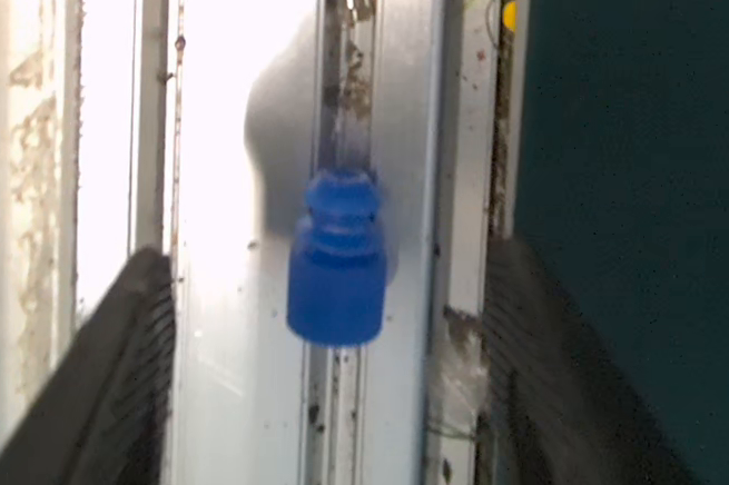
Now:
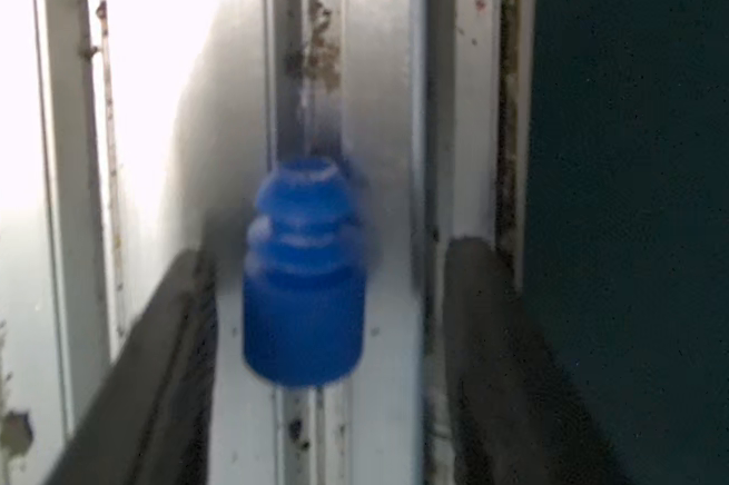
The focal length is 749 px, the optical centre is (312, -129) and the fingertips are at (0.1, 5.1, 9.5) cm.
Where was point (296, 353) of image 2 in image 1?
[331, 318]
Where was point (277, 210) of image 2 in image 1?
[321, 205]
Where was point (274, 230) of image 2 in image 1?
[316, 221]
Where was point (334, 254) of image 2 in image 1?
[365, 242]
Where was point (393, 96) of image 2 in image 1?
[413, 121]
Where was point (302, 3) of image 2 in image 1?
[341, 46]
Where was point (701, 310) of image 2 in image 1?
[647, 316]
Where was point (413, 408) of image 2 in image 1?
[414, 391]
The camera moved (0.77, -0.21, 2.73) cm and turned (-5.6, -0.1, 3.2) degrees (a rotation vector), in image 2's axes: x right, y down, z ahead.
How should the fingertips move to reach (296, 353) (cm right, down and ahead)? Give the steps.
In image 1: (331, 318)
Lens distortion: small
Without the rotation = (331, 318) rotated by (5.6, 0.1, -3.2) degrees = (353, 222)
Shift in y = 222 - 353 = -131 px
Pixels from centre = 222 - (-129) = 351 px
Depth = (focal length · move down - pixels from centre · move ahead) / shift = (749 · (-0.21) - 351 · 2.73) / (-131) = (-157.29 - 958.23) / (-131) = -1115.52 / (-131) = 8.5 cm
Right of the camera ≈ -0.2 cm
Down from the camera ≈ 5.1 cm
Offset = (right, down, depth) - fingertips = (-0.2, 5.1, 8.5) - (0.1, 5.1, 9.5) = (-0.3, 0.0, -1.0) cm
Between the fingers? yes
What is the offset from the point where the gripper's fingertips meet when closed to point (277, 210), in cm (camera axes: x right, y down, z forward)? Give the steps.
In image 1: (321, 205)
Lens distortion: small
Without the rotation = (321, 205) rotated by (5.6, 0.1, -3.2) degrees = (338, 120)
Shift in y = 120 - 210 = -90 px
Pixels from centre = 120 - (-129) = 249 px
Depth = (focal length · move down - pixels from centre · move ahead) / shift = (749 · (-0.21) - 249 · 2.73) / (-90) = (-157.29 - 679.77) / (-90) = -837.06 / (-90) = 9.3 cm
Right of the camera ≈ -0.4 cm
Down from the camera ≈ 3.9 cm
Offset = (right, down, depth) - fingertips = (-0.4, 3.9, 9.3) - (0.1, 5.1, 9.5) = (-0.5, -1.2, -0.2) cm
Between the fingers? maybe
